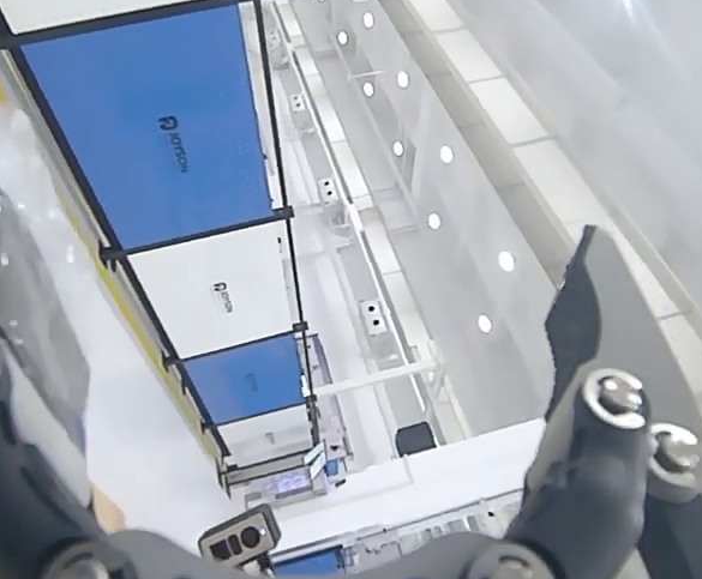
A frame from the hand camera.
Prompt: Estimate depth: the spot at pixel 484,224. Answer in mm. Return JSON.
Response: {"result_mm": 6815}

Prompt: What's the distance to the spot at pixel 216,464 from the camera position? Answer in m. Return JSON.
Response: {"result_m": 5.209}

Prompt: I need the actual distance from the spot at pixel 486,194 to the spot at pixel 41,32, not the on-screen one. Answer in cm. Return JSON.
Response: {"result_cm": 538.6}

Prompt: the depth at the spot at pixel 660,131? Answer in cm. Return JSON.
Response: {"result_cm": 501.0}

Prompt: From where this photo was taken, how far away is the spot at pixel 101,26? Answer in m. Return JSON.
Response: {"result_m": 2.132}

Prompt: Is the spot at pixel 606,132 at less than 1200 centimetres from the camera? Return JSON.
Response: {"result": true}

